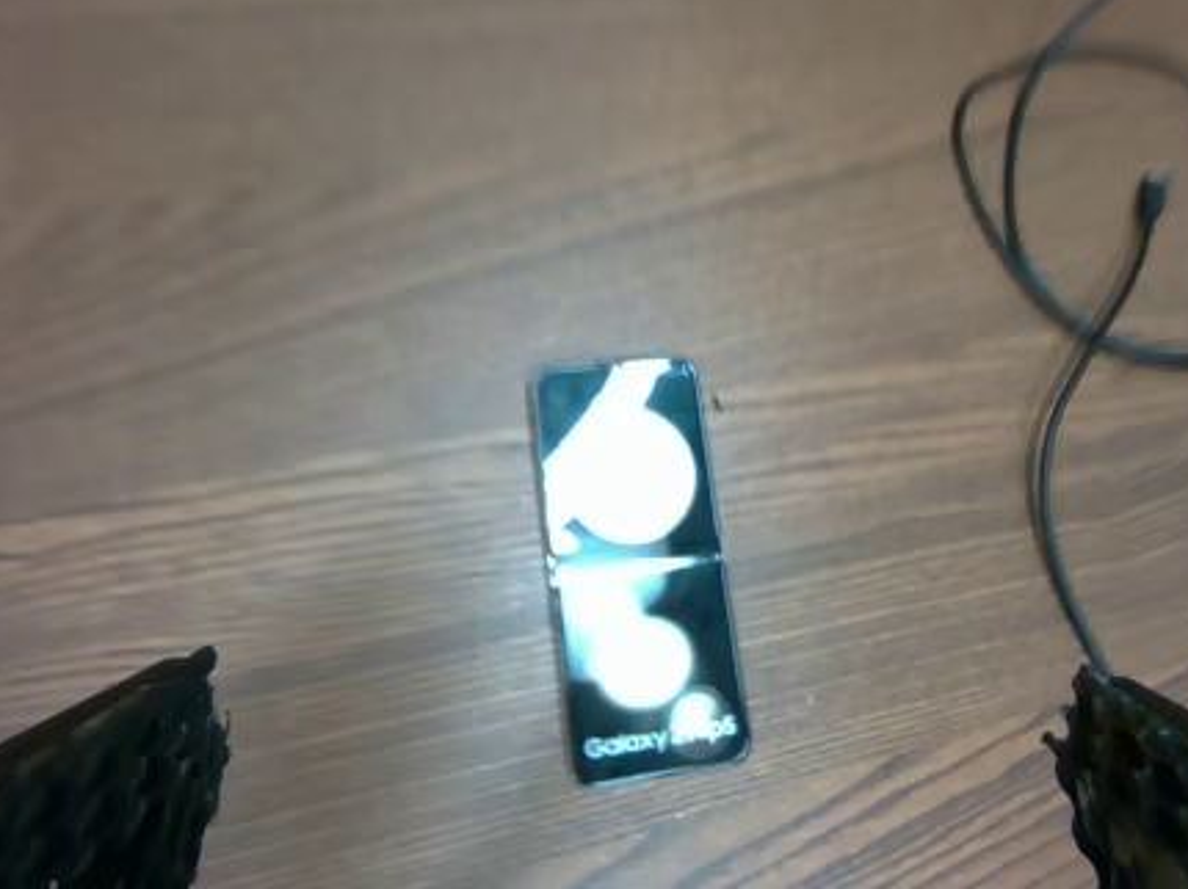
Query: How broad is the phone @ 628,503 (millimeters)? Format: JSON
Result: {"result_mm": 71}
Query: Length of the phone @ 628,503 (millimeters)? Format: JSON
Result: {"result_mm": 163}
